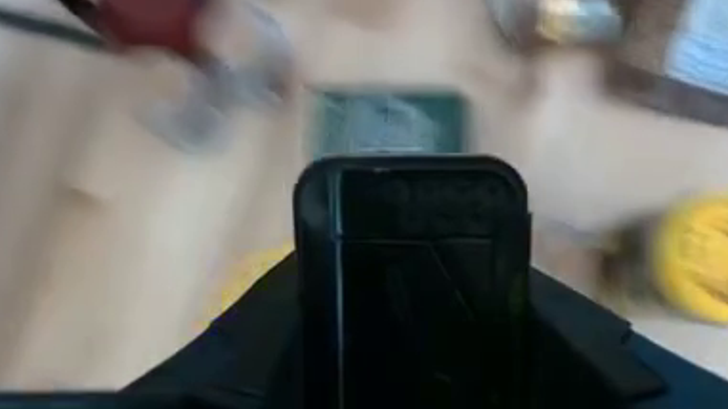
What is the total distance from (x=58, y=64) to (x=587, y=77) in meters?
0.303

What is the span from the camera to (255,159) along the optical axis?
1.115 ft

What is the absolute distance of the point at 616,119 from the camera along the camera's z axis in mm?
339

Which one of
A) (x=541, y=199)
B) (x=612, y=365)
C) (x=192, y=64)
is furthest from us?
(x=541, y=199)

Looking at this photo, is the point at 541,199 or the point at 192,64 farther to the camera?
the point at 541,199

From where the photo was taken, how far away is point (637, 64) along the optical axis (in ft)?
1.091

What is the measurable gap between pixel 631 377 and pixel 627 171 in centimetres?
29.4

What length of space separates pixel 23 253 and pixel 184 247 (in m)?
0.091

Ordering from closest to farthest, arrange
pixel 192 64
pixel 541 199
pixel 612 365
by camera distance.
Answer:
pixel 612 365 < pixel 192 64 < pixel 541 199

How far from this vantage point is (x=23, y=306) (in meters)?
0.329

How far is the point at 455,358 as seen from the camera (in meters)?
0.084

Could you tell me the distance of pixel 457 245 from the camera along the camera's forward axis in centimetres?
8.4

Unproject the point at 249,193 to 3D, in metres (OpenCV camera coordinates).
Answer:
(-0.063, -0.006, 0.337)

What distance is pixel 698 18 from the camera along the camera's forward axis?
1.080 ft

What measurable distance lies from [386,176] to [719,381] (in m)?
0.045

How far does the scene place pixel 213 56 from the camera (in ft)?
0.953

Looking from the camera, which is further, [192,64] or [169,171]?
[169,171]

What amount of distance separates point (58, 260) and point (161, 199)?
2.59 inches

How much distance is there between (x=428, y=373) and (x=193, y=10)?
0.838 feet

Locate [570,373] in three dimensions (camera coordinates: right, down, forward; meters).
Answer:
(0.023, 0.019, 0.072)

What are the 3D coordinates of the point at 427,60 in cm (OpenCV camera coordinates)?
(3.5, -8.1, 34.6)

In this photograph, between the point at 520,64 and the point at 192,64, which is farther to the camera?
the point at 520,64

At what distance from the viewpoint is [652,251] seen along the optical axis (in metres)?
0.240
